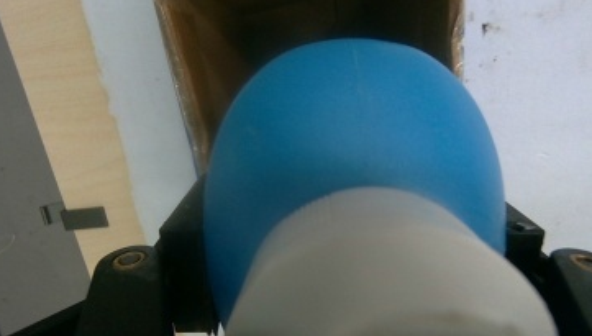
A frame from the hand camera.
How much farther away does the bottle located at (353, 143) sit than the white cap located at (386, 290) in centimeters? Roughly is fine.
2 cm
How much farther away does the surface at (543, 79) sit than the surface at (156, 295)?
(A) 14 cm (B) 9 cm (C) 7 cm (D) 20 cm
D
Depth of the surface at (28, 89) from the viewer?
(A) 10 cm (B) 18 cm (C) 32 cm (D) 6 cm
C
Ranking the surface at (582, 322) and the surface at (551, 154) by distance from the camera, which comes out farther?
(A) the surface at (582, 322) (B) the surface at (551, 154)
B
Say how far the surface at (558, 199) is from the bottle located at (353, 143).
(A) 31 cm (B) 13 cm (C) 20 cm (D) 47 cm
A
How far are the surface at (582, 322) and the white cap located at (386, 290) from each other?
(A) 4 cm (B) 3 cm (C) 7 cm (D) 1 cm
A
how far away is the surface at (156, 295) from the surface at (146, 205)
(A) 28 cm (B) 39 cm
A
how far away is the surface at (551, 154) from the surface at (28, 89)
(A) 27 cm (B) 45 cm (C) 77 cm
B
